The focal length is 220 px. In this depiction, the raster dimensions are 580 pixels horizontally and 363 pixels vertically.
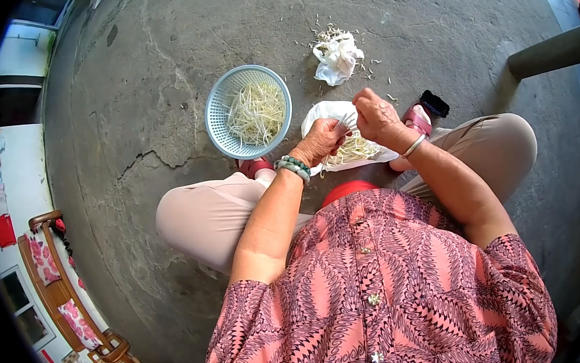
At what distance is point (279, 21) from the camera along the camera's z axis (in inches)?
25.77

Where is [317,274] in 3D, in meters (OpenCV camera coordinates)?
(0.028, 0.104, 0.225)

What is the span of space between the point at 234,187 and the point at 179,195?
134 mm

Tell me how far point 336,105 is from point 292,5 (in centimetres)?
47.3

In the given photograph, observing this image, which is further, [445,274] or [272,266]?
[272,266]

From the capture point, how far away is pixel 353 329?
0.553 ft

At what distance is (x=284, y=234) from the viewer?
1.177 feet

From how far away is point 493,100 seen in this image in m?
0.535

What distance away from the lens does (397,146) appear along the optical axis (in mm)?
342

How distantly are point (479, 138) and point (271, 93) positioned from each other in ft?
1.969

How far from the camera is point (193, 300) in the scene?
3.514 feet

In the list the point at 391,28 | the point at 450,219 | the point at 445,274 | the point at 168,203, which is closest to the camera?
the point at 445,274

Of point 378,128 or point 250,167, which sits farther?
point 250,167

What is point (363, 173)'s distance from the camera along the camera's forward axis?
0.670 meters

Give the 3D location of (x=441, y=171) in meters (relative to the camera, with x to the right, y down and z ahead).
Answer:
(0.241, -0.011, 0.289)

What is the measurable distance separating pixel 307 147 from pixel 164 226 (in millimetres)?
307

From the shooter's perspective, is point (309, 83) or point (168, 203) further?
point (309, 83)

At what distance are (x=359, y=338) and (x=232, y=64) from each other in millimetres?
862

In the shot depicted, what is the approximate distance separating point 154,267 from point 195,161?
0.789 m

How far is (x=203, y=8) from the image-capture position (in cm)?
72.7

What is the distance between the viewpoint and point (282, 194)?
368mm

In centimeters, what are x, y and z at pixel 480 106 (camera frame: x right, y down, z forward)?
(71.5, -27.5, 55.4)

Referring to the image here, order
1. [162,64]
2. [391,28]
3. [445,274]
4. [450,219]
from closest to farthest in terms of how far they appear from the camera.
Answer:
[445,274]
[450,219]
[391,28]
[162,64]
